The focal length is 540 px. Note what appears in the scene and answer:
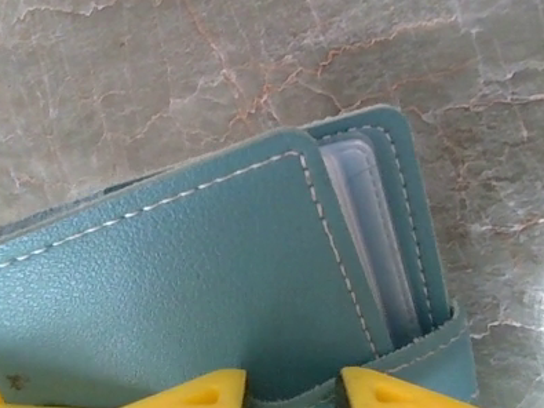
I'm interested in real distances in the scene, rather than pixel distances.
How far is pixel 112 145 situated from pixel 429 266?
15.6 cm

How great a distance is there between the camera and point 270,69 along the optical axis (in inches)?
6.31

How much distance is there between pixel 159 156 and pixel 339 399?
13.8 centimetres

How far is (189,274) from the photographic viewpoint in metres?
0.086

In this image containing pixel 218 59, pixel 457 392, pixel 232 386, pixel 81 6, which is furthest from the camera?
pixel 81 6

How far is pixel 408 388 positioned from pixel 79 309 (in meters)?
0.053

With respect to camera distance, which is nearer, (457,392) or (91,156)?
(457,392)

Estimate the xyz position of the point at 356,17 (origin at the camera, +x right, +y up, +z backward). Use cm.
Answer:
(2.2, 4.9, -13.8)

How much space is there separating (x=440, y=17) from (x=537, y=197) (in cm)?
4.8

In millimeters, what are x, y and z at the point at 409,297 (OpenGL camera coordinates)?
(26, -17, -101)

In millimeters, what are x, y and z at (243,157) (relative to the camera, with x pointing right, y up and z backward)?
(-4, 7, -81)

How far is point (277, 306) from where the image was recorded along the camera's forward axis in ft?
0.292

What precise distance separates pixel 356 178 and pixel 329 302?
0.022m

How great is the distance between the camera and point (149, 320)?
0.290 ft

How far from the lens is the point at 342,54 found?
0.472ft

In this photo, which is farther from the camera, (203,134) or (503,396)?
(203,134)

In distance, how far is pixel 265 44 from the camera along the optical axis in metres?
0.159

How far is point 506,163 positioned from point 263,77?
0.246 feet

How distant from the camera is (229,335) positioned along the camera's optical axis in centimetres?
9.0

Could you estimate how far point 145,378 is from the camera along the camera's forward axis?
0.093m

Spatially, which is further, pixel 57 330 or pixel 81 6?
pixel 81 6

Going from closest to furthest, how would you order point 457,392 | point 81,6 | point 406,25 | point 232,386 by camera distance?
point 232,386
point 457,392
point 406,25
point 81,6

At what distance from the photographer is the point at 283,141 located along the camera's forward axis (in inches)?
3.21
